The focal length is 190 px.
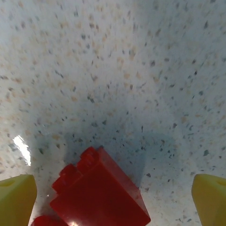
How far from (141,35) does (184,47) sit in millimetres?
28

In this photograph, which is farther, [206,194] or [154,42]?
[154,42]

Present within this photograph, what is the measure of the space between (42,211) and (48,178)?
2.2 cm

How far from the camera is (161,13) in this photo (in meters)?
0.113

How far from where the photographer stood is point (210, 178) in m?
0.082

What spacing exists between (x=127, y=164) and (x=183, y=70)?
0.225 feet

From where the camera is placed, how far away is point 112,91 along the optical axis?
4.47 inches

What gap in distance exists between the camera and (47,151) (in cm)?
11.4

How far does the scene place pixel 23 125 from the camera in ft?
0.367

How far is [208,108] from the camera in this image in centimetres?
11.7

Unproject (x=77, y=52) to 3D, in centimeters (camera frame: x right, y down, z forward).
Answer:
(-2.2, -3.7, 11.1)

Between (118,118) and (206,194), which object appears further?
(118,118)

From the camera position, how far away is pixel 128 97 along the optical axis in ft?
0.375

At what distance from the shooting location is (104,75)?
113mm

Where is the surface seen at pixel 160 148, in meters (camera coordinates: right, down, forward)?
(0.030, 0.023, 0.117)

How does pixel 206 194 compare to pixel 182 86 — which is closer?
pixel 206 194

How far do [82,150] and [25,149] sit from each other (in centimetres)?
3.5

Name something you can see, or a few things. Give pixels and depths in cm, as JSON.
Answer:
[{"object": "red brick", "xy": [98, 193], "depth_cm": 8.5}]
